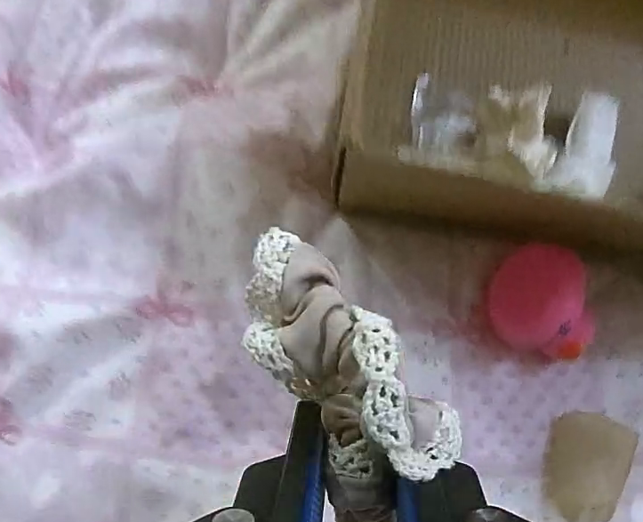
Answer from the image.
1. depth from camera for point 101,161
approximately 22.8 centimetres
2. Please verify whether the lens is less than 30 centimetres from the pink rubber duck. (yes/no)
yes
3. Can you tell how far the pink bedspread @ 116,166 is from the camera?
approximately 22.8 centimetres
4. distance from camera to the cardboard box @ 622,220?
approximately 16.6 centimetres
